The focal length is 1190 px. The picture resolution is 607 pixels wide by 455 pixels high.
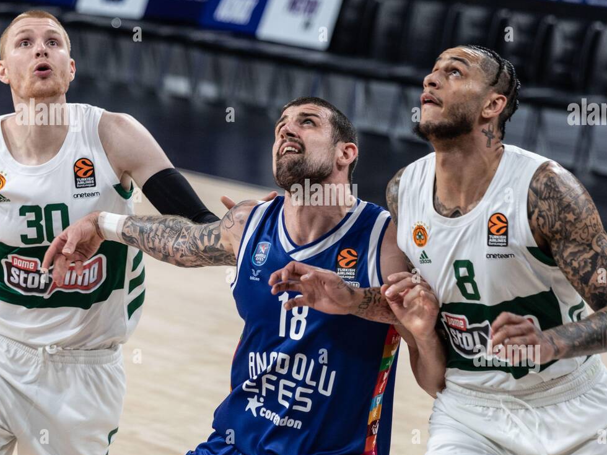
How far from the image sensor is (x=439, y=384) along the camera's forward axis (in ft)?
12.5

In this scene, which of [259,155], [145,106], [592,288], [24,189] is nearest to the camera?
[592,288]

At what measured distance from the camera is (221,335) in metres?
7.07

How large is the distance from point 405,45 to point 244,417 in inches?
359

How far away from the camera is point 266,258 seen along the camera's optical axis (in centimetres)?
381

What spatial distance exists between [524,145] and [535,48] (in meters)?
0.96

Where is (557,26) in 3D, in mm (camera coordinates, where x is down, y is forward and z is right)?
(-1934, 11400, 2451)

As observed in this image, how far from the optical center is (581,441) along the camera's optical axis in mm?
3618

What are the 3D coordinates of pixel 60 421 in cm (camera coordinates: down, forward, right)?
(68, 416, -85)

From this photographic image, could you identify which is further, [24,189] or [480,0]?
[480,0]

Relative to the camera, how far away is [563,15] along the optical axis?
524 inches

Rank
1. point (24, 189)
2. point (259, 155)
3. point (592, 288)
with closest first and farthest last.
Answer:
point (592, 288)
point (24, 189)
point (259, 155)

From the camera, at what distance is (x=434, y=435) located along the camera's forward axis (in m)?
3.75

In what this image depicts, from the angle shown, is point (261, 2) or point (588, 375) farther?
point (261, 2)

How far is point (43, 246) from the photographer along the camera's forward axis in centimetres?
422

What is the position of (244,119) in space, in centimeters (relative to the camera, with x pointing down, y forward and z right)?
(-124, 1370, -68)

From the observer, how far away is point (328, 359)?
370cm

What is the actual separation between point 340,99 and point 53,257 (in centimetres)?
1024

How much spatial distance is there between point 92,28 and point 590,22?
605 centimetres

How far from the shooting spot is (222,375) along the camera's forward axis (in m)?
6.43

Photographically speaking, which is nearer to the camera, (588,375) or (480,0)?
(588,375)

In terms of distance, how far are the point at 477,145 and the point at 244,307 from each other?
35.9 inches

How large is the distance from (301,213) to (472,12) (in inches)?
337
